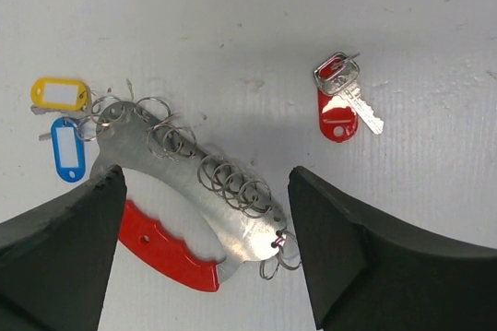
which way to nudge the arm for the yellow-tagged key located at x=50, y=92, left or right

left

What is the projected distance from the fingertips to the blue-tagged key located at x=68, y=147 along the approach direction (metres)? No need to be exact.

0.08 m

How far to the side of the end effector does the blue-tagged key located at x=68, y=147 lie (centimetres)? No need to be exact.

left: 10 cm

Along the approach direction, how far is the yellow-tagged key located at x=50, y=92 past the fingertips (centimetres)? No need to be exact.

11 cm

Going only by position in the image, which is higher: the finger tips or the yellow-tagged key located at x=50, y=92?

the yellow-tagged key located at x=50, y=92

